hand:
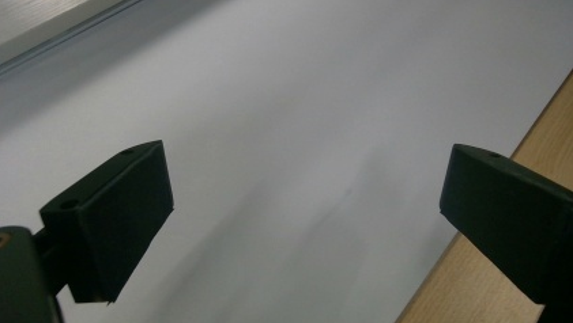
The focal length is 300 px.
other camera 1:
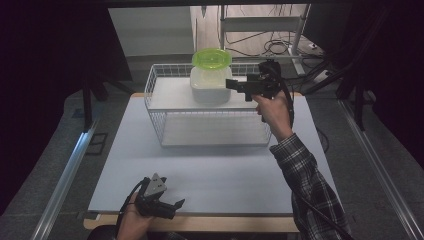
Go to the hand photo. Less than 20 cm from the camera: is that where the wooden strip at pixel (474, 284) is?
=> Yes.
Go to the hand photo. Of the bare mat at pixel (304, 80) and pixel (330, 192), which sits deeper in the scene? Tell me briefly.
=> The bare mat at pixel (304, 80) is deeper.
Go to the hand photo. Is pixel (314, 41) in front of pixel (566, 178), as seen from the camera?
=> No.
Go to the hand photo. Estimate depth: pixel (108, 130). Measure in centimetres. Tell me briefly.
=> I'd say 15.2 cm.
